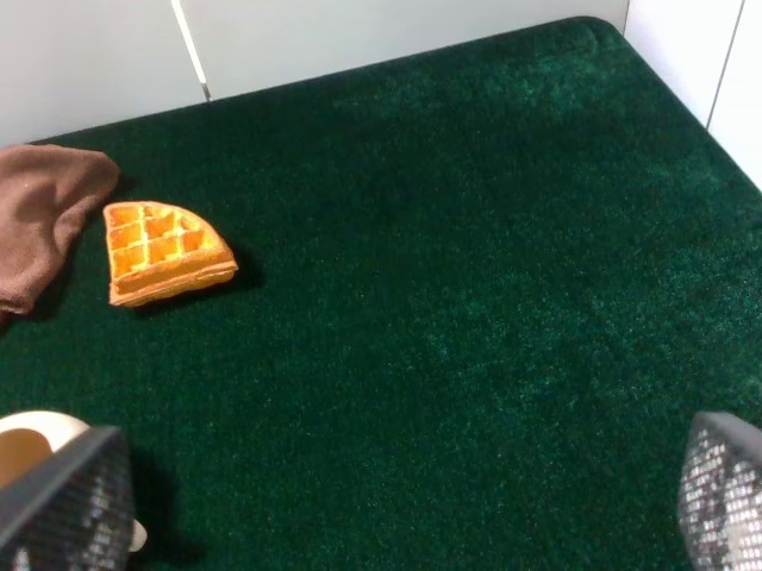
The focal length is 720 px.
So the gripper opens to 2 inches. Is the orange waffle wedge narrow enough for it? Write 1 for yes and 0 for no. 0
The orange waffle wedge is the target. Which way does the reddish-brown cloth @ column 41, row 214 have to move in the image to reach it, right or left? Right.
